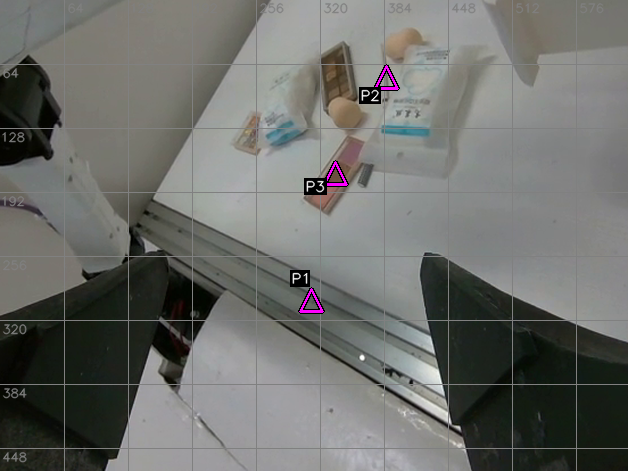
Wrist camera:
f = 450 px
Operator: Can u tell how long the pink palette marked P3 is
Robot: I make the pink palette marked P3 about 10.4 cm.
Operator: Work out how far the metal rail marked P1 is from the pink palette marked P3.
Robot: Approximately 16.8 cm.
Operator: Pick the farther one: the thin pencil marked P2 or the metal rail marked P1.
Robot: I think the thin pencil.
